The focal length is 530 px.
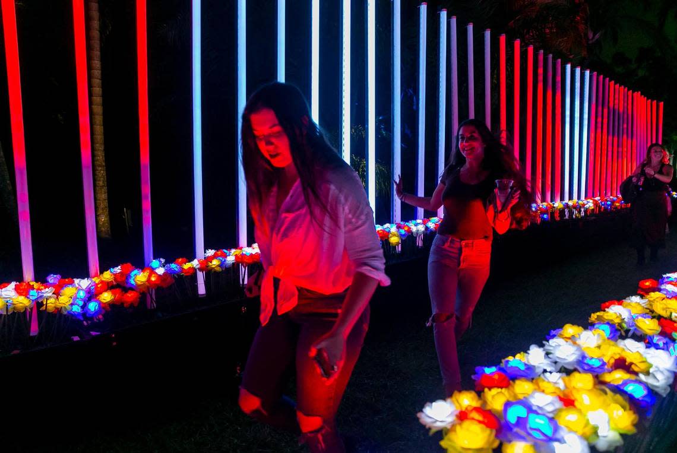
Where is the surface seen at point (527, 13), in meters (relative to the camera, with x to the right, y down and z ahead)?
(4.98, -5.62, 14.05)

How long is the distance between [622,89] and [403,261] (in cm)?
1116

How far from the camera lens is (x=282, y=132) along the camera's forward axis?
197 centimetres

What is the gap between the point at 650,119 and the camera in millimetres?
16719

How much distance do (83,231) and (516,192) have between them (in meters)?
8.51

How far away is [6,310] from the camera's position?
327 cm

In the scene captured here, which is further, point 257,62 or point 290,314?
point 257,62

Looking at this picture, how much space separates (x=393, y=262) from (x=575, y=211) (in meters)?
6.88

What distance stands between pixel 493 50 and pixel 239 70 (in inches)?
397

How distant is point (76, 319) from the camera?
3.49m

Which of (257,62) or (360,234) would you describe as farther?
(257,62)

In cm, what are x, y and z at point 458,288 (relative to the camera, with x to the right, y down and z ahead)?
(82, 43, 364)

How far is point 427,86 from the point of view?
1433 centimetres

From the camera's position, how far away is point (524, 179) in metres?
3.54

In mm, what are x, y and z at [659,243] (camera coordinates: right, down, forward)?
(5066, 272, 8414)

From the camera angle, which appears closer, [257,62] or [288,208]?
[288,208]

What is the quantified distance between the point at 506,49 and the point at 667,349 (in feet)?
37.5

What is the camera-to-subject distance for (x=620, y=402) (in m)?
1.95

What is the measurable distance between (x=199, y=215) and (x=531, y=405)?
3.21 metres

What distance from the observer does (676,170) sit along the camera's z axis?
28.7 metres

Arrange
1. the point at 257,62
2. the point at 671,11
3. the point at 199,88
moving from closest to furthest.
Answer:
the point at 199,88
the point at 257,62
the point at 671,11

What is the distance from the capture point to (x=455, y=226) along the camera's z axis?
3531mm

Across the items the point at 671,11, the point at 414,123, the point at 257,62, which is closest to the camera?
the point at 257,62
